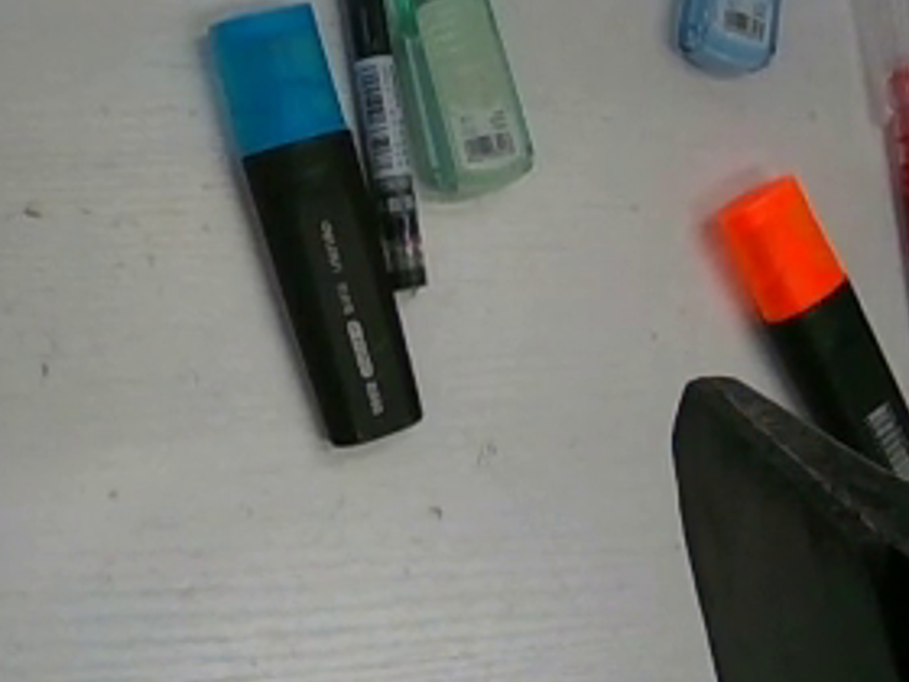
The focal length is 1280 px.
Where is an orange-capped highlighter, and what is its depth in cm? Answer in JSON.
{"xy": [822, 336], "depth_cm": 33.7}
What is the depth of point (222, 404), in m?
0.303
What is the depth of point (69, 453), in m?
0.290
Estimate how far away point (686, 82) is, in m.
0.350
